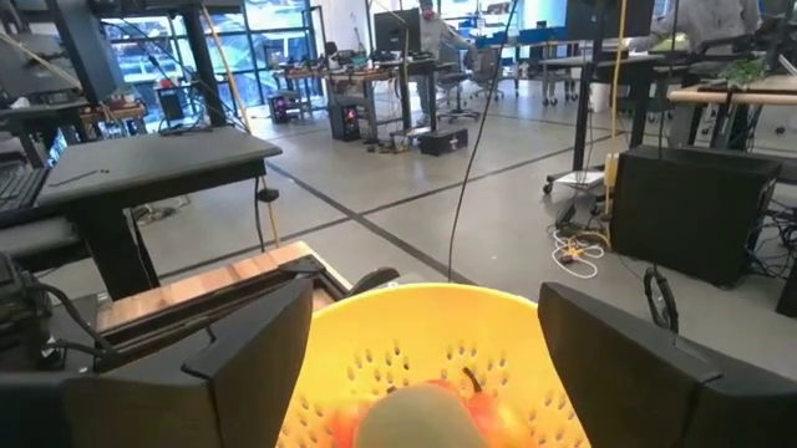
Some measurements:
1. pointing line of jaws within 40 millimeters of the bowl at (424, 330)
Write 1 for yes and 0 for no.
0
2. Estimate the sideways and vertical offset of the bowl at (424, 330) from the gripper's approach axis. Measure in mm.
5 millimeters right; 74 millimeters down
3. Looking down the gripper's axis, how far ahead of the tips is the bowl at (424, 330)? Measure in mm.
approximately 89 millimeters
